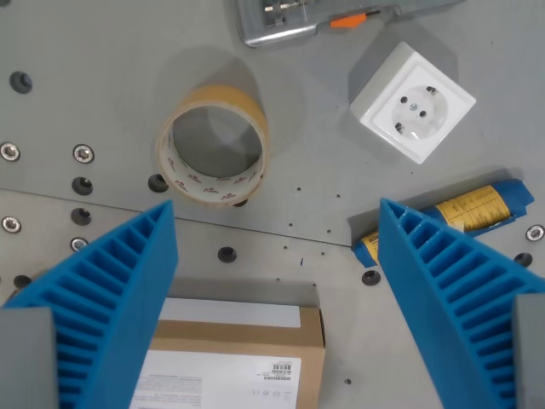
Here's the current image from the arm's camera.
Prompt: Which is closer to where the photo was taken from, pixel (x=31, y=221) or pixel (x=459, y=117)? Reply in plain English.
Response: Between pixel (x=31, y=221) and pixel (x=459, y=117), the one closer to the camera is pixel (x=459, y=117).

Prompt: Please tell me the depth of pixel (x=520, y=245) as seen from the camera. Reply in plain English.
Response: The distance between the lens and pixel (x=520, y=245) is 48.3 centimeters.

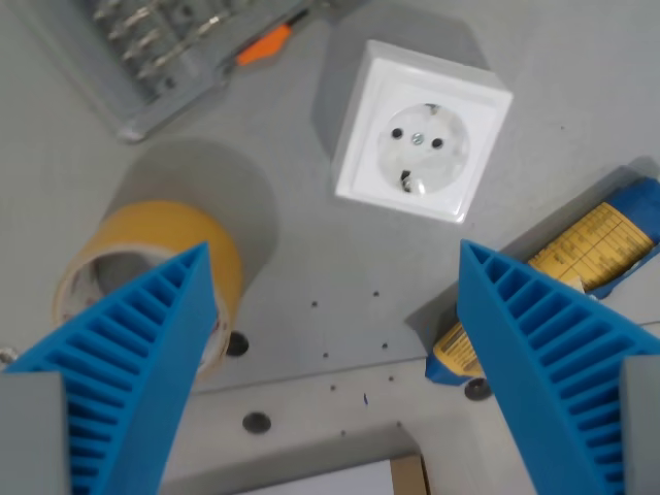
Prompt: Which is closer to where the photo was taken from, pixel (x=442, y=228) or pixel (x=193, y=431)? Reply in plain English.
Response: Between pixel (x=442, y=228) and pixel (x=193, y=431), the one closer to the camera is pixel (x=442, y=228).

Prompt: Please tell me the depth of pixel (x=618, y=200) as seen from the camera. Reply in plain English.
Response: The distance between the lens and pixel (x=618, y=200) is 31.8 centimeters.

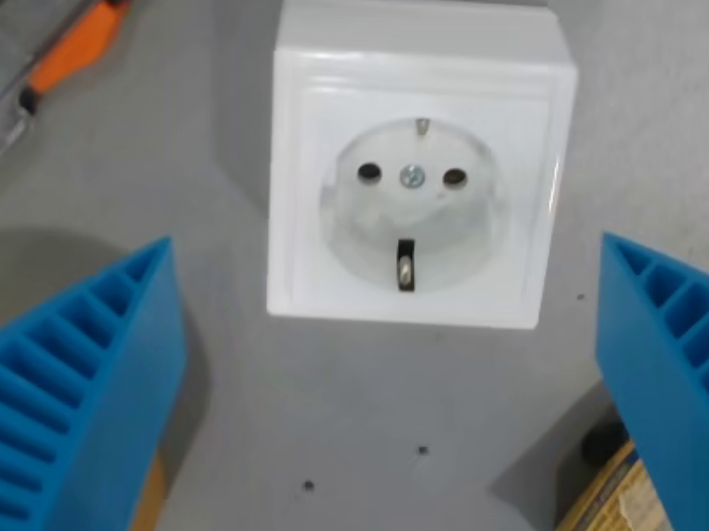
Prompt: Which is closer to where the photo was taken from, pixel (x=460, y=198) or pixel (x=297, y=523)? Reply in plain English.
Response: Between pixel (x=460, y=198) and pixel (x=297, y=523), the one closer to the camera is pixel (x=460, y=198).

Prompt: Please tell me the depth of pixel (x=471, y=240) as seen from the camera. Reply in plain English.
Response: The distance between the lens and pixel (x=471, y=240) is 23.1 centimeters.

